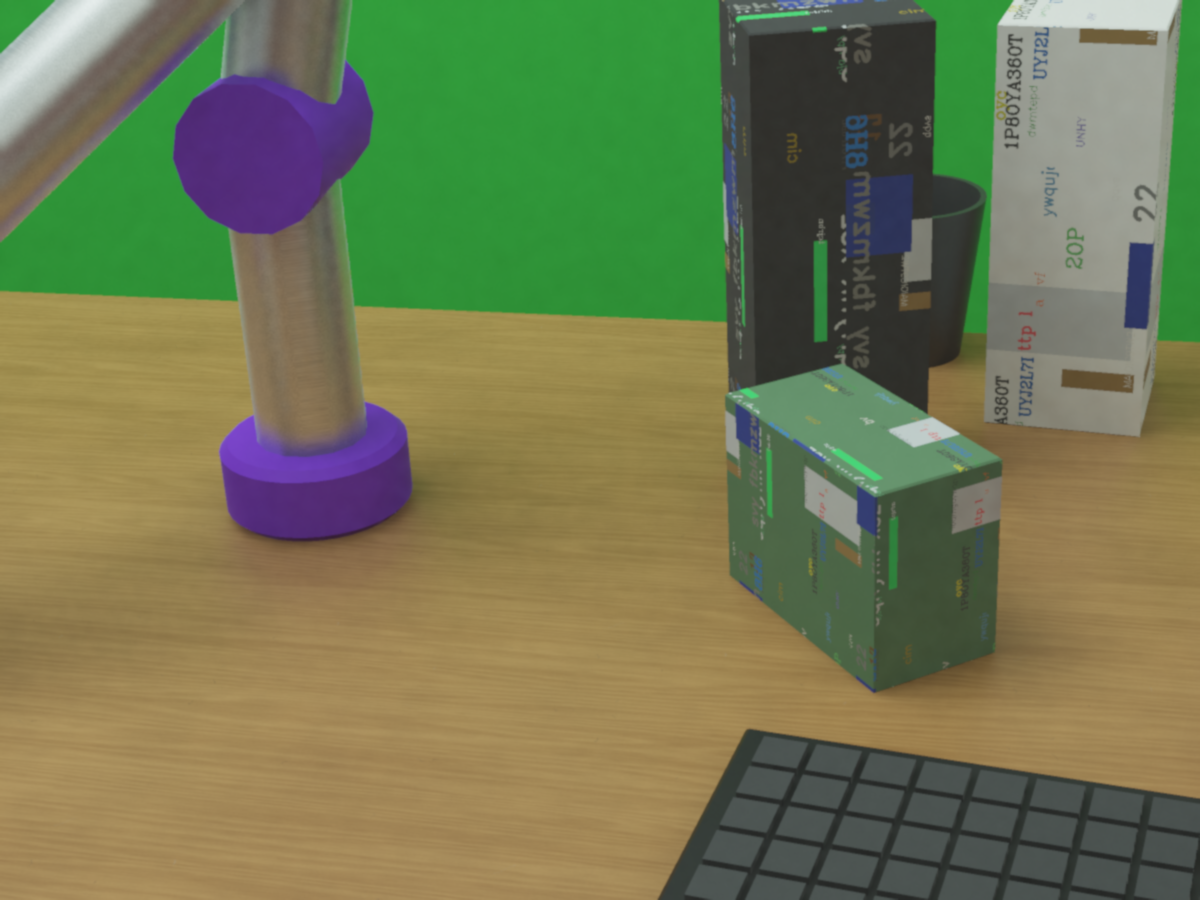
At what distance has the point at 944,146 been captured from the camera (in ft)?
4.413

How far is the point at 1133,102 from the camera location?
886mm

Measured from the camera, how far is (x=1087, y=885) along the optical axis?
0.630 metres

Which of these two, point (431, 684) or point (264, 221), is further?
point (264, 221)

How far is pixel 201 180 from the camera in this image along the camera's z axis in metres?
0.836

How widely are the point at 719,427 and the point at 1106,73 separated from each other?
24.5cm

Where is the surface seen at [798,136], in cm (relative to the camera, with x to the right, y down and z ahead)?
(8.1, -12.8, 83.0)

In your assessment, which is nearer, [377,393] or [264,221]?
[264,221]

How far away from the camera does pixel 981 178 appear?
4.425ft

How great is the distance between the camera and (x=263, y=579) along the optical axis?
870 mm

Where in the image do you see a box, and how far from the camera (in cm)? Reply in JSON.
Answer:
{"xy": [828, 189], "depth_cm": 84.1}

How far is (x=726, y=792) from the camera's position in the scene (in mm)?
689

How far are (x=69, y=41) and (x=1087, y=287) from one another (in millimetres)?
461

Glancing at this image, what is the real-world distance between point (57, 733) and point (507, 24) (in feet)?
2.435

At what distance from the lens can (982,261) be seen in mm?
1373

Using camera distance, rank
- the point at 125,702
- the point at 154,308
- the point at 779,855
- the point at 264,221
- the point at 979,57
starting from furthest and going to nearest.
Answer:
the point at 979,57 → the point at 154,308 → the point at 264,221 → the point at 125,702 → the point at 779,855

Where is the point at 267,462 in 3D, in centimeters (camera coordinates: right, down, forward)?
(-14.6, 0.5, 89.4)

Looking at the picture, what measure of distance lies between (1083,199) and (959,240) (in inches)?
3.94
